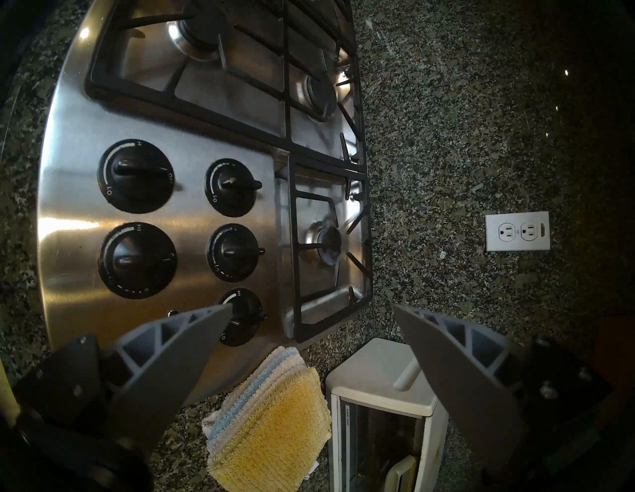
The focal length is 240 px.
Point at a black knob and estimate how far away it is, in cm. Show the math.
Location: (137, 174)
Opposite edges: (98, 166), (173, 187)
Size in the image = sqrt((173 - 98)^2 + (187 - 166)^2) = 78 px
Physical size ≈ 6.8 cm
Depth = focal length * physical size / size in the image = 240 * 6.8 / 78 = 20.9 cm
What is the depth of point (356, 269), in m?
0.498
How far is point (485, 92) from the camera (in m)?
0.405
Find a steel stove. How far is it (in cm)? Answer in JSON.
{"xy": [76, 205], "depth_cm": 16.2}
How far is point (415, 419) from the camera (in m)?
0.322
